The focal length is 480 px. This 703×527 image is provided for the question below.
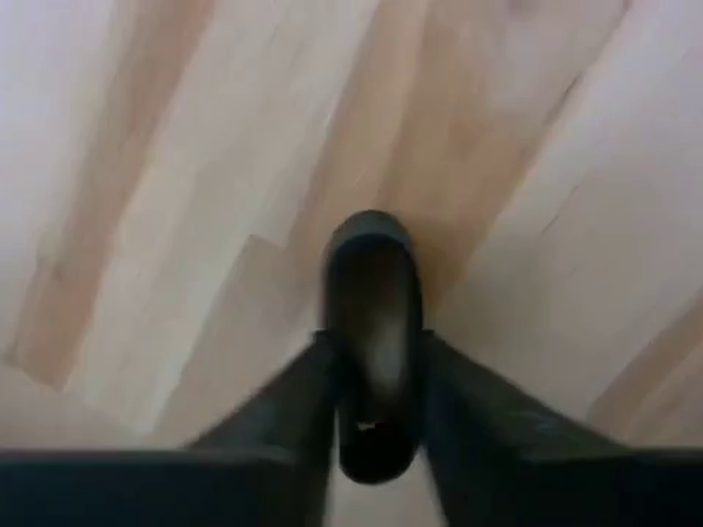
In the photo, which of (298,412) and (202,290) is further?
(202,290)

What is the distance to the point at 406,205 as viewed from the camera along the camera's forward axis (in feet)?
0.317

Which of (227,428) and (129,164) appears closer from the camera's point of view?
(227,428)

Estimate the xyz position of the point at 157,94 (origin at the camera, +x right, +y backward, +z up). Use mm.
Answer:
(-39, -94, 34)

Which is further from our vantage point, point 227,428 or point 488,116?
point 488,116

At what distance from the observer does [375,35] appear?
0.087 metres

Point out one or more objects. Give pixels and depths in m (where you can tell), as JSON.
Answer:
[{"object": "table", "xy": [79, 174], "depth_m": 0.101}, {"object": "black rubber band", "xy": [371, 344]}]

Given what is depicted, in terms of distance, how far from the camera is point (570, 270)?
9.8 cm

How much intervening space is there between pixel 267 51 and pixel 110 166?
0.042 m

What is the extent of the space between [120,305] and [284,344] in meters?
0.041

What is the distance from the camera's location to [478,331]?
0.104 metres

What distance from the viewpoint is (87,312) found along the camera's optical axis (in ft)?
0.371

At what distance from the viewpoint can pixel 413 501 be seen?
0.122 m

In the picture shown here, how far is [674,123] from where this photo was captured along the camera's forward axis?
8.7 cm

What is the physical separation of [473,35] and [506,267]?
1.76 inches

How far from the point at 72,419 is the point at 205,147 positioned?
8.6 cm

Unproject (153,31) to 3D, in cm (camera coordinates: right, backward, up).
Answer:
(-3.8, -9.0, 4.5)

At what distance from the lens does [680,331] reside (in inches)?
3.93
